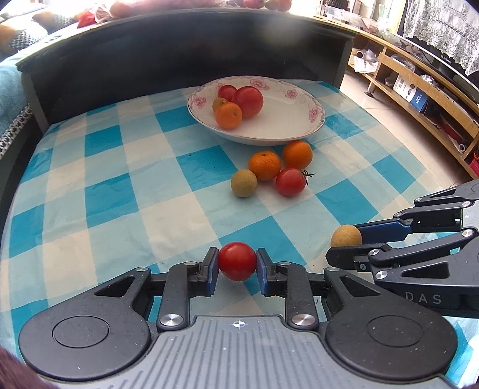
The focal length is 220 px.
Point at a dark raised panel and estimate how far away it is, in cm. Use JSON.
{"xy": [180, 54], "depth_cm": 28.7}
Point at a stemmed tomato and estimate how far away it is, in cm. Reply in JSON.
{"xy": [290, 181], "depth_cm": 20.8}
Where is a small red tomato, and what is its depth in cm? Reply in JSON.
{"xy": [237, 261], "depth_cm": 13.5}
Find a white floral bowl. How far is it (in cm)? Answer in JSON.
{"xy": [299, 119], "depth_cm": 28.9}
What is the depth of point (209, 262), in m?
0.120
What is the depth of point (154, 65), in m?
0.286
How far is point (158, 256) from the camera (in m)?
0.170
